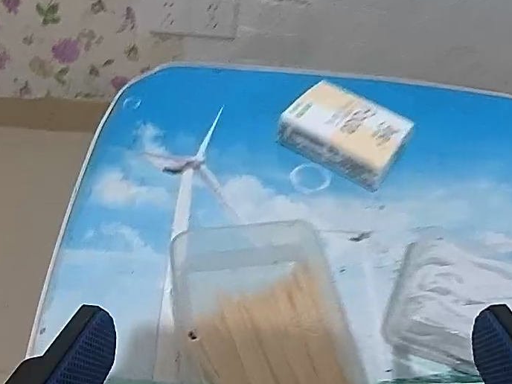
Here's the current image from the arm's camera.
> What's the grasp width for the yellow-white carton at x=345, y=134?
0.064 m
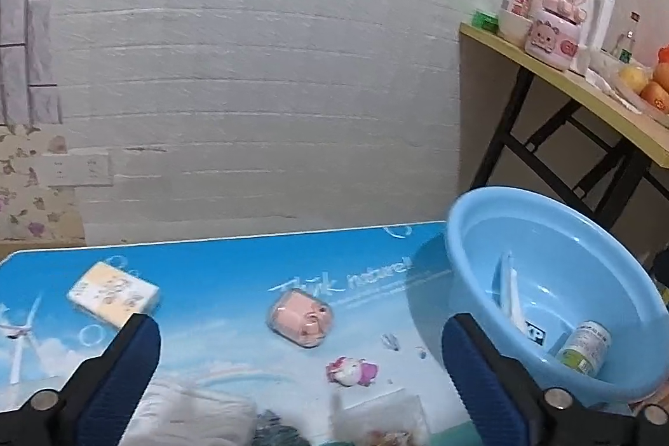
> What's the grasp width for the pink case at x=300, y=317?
0.047 m
